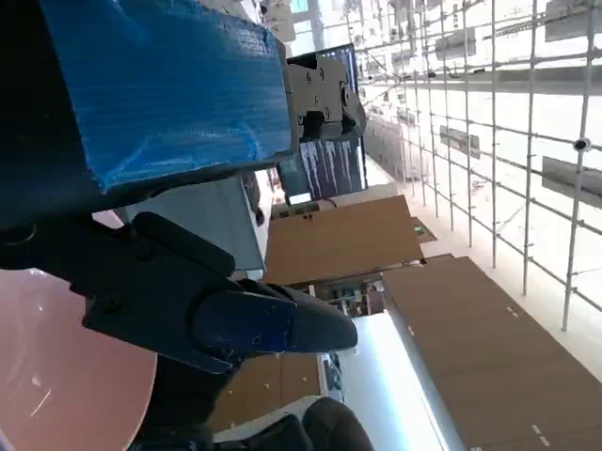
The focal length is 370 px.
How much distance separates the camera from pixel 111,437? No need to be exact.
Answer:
27 centimeters from the camera.
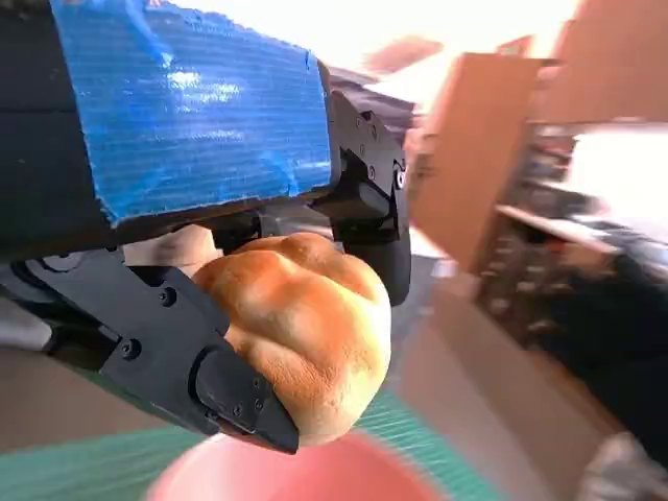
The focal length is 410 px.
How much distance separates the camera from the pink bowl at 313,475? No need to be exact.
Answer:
32 centimeters from the camera.
